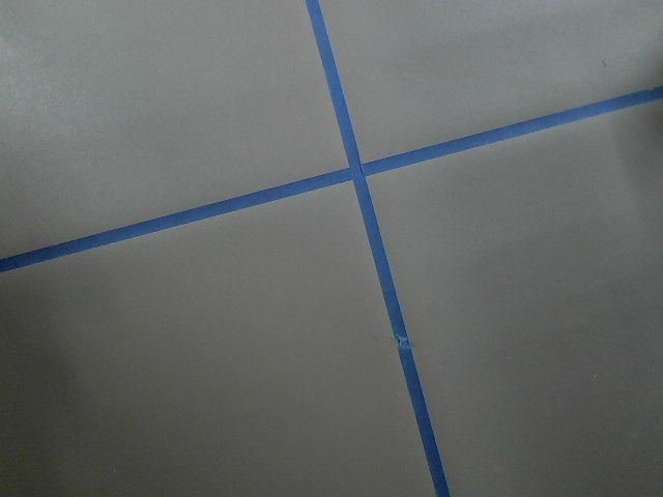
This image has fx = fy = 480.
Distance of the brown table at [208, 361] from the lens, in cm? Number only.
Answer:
37.2
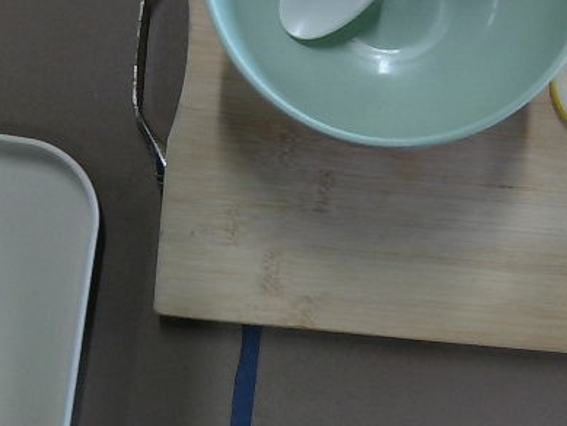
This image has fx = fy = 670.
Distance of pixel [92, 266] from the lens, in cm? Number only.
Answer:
31.4
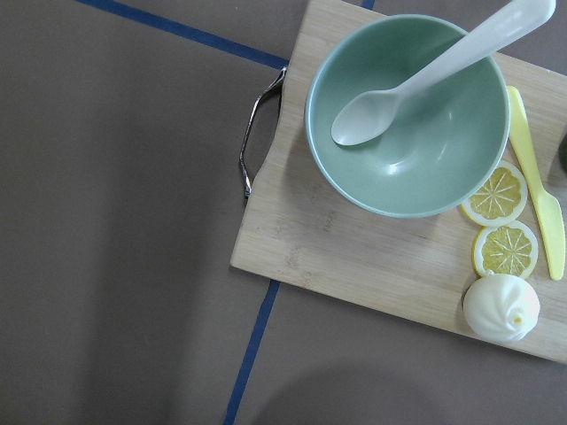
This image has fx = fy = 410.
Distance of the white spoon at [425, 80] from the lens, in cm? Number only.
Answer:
28.4
